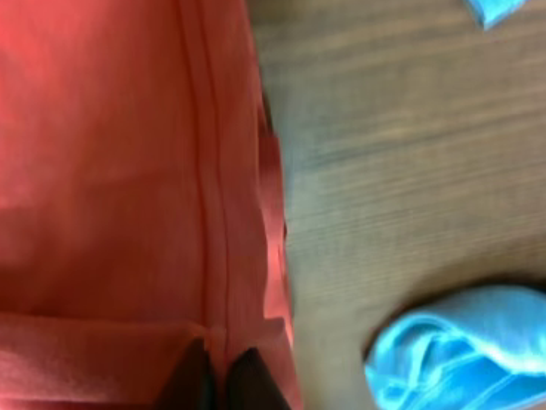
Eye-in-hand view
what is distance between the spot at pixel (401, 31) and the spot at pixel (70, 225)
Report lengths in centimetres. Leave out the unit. 14.0
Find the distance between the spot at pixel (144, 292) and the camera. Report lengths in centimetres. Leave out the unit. 19.5
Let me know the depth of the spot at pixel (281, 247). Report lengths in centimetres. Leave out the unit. 21.0
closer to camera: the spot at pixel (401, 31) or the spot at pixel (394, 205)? spot at pixel (401, 31)
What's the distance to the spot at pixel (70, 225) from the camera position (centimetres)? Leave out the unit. 18.1
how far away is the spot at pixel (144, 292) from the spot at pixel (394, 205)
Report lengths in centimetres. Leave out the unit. 11.2
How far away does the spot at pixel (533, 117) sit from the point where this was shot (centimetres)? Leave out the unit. 19.3
